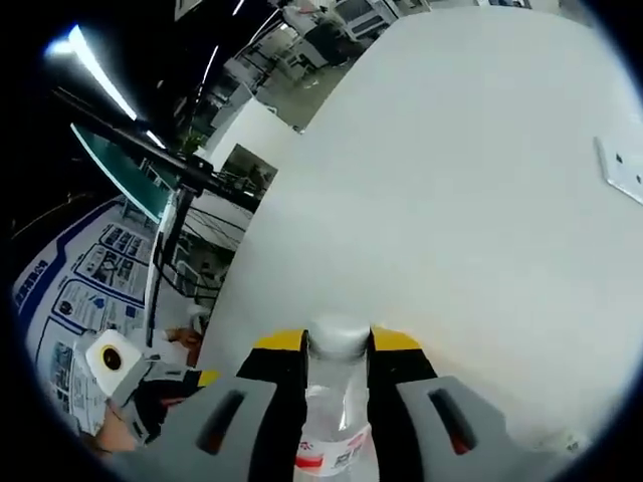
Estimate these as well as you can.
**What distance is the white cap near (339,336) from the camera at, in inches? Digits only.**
3.7

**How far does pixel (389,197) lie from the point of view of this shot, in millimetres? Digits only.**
194

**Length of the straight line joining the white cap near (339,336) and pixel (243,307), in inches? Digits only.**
9.5

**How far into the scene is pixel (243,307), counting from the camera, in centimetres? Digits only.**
28.4

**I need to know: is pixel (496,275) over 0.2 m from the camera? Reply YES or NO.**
NO

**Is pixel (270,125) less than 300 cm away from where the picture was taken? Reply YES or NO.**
YES

